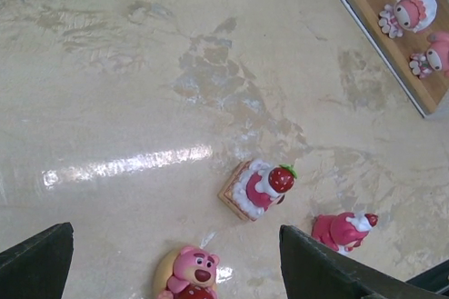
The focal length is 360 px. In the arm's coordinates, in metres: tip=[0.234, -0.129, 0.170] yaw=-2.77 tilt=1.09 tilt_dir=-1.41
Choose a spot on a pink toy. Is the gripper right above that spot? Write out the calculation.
Pink toy: at (413, 12)
Spot straight below the gripper: (107, 240)
Error right in the image ≈ 0.336 m
Error up in the image ≈ 0.269 m
Image right, in the arm's axes = (cos(yaw), sin(yaw)) = (cos(-2.77), sin(-2.77)) = (-0.932, -0.363)
Image up, in the arm's axes = (-sin(yaw), cos(yaw)) = (0.363, -0.932)
Move = error right × image right + error up × image up = 0.336 × (-0.932, -0.363) + 0.269 × (0.363, -0.932) = (-0.216, -0.373) m
New position = tip + move = (0.234, -0.129) + (-0.216, -0.373) = (0.018, -0.502) m
Distance to move = √((-0.216)² + (-0.373)²) = 0.431 m
Lined up (within 0.02 m)? 0.431 ≥ 0.02, so no
